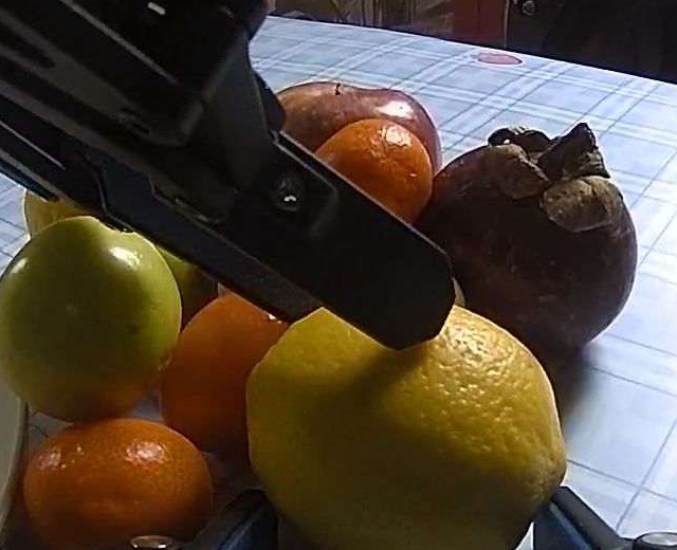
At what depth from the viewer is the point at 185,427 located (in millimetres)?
177

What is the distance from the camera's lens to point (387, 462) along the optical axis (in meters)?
0.12

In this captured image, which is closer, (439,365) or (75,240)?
(439,365)

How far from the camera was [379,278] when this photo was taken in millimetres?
118

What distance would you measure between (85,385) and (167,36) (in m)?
0.10

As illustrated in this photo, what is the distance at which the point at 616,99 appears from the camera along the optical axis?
0.36 metres

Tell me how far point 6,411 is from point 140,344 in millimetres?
48

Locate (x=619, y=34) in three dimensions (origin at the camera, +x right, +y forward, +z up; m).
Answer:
(0.398, 1.053, 0.351)

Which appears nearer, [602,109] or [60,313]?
[60,313]

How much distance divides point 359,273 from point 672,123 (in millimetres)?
275

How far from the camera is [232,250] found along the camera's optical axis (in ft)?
0.37

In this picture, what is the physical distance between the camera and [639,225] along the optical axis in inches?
10.35

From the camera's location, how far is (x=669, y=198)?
0.28 metres

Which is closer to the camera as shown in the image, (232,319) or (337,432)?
(337,432)

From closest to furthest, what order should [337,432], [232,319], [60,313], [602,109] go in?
[337,432], [60,313], [232,319], [602,109]

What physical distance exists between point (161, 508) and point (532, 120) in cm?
26.0

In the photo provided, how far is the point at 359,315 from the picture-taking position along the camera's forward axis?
119 millimetres

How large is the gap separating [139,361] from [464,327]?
75 millimetres

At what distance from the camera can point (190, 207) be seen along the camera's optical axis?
10.4 centimetres

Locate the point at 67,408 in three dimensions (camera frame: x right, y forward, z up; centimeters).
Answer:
(-6.0, 16.5, -2.9)

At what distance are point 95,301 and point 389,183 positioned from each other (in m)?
0.07

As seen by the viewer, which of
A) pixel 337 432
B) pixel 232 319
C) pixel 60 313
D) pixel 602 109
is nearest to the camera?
pixel 337 432

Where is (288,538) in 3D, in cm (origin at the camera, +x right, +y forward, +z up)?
(-1.2, 16.9, -5.8)
